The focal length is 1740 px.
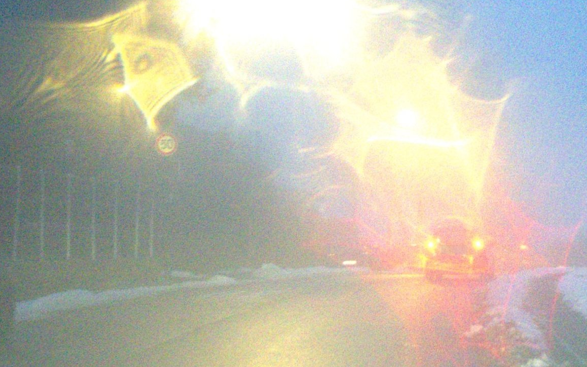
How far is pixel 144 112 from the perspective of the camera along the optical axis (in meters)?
45.5

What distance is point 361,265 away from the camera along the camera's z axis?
68.7 metres

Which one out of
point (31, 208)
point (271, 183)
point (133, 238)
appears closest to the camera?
point (31, 208)

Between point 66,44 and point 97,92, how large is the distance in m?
1.41

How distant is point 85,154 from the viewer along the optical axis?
42.8m

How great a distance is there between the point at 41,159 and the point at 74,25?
3332mm

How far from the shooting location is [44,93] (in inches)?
1687

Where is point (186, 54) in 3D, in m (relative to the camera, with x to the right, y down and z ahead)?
(-2.70, -3.23, 43.87)

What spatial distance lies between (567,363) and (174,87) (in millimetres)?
30348

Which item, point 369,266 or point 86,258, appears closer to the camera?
point 86,258

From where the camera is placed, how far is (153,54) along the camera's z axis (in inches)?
1727

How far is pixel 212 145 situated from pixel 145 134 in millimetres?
1897

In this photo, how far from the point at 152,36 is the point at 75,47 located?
2.15m

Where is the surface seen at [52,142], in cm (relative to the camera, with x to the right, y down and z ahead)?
(-594, -101, 4281)

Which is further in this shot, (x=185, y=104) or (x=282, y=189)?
(x=282, y=189)

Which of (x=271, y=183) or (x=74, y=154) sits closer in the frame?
(x=74, y=154)

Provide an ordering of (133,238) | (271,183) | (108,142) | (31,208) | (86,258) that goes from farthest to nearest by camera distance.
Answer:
(271,183) → (108,142) → (133,238) → (86,258) → (31,208)

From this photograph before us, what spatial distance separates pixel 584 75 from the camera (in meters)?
17.2

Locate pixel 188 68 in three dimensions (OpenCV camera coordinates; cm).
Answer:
(-270, -294, 4493)

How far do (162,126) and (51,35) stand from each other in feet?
13.4

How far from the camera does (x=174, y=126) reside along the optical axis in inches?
1766

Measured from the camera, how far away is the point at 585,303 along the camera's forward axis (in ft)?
89.4

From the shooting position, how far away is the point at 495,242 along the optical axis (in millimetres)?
46903
